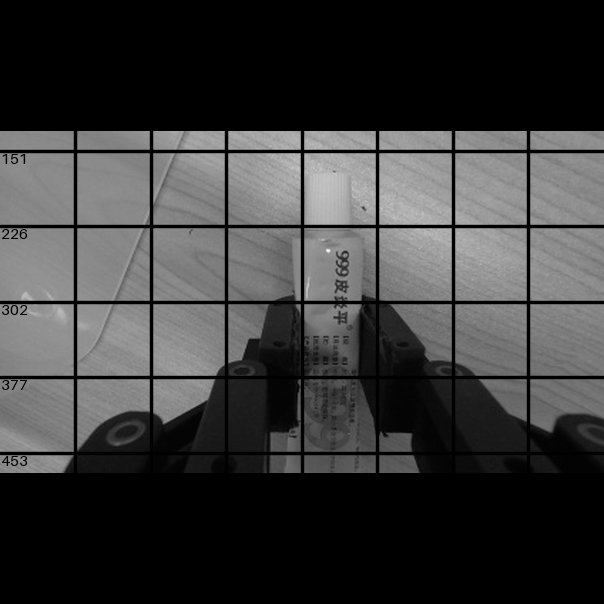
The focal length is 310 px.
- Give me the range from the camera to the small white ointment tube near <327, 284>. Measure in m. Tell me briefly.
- About 0.078 m from the camera.
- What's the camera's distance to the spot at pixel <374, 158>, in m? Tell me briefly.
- The camera is 0.103 m from the spot at pixel <374, 158>.
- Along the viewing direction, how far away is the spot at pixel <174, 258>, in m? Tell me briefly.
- 0.114 m, roughly.
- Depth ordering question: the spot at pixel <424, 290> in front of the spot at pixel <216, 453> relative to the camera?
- nope
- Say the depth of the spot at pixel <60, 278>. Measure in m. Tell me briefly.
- Looks like 0.118 m.
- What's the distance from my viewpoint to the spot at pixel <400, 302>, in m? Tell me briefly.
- It's about 0.110 m away.
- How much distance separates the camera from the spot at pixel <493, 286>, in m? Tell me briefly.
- Maybe 0.106 m.
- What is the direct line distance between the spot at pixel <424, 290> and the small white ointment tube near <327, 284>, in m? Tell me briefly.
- It comes to 0.047 m.
